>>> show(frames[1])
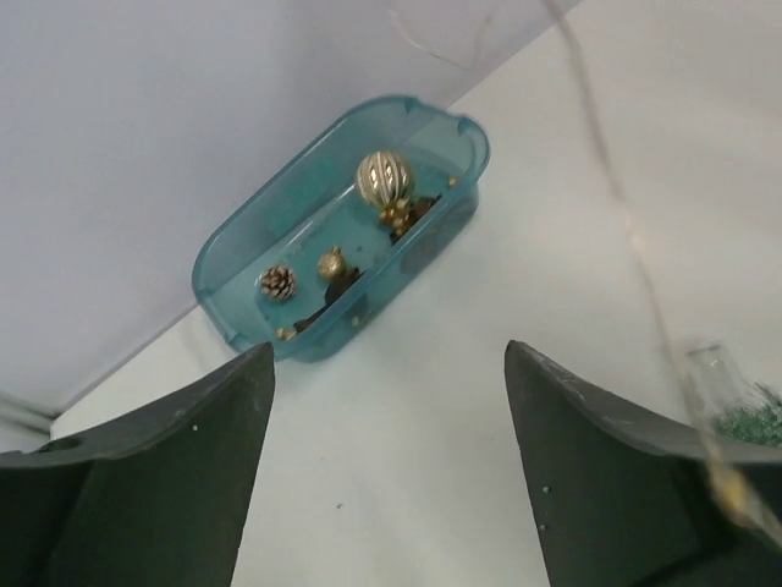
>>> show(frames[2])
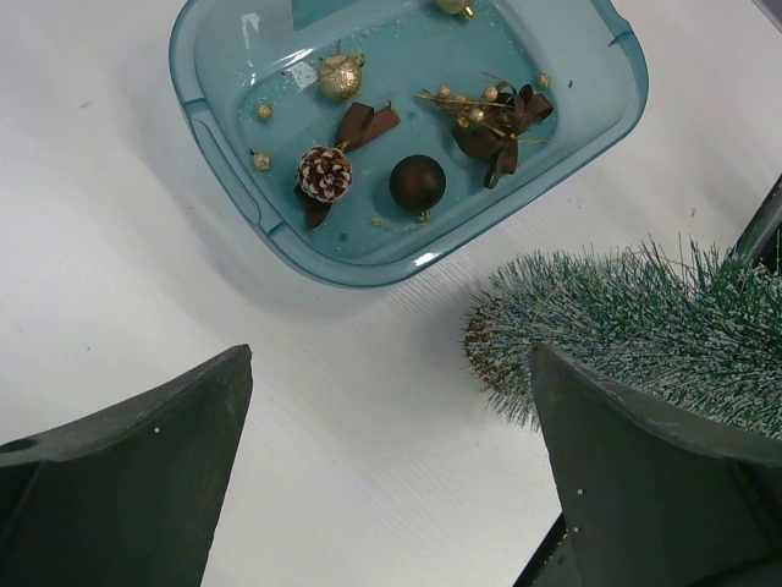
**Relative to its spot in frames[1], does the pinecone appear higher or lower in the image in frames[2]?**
Higher

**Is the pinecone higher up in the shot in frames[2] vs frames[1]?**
Yes

